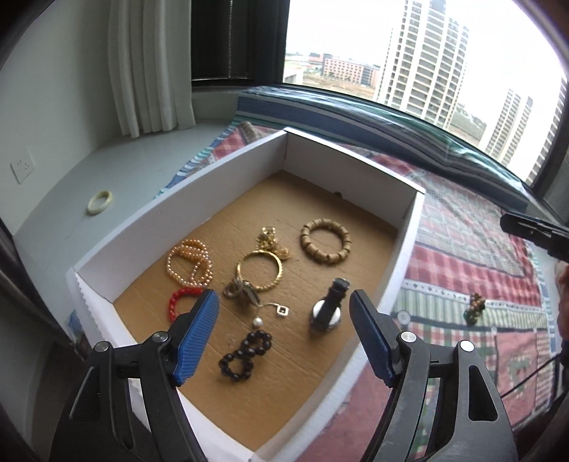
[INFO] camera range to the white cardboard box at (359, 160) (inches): 14
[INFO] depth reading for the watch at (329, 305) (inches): 9
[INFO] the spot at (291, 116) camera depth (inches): 24
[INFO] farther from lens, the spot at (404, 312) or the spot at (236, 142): spot at (236, 142)
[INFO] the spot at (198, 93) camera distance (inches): 25
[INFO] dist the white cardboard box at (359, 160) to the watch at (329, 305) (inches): 10
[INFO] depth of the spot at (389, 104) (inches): 24
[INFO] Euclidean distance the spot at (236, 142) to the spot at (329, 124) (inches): 11
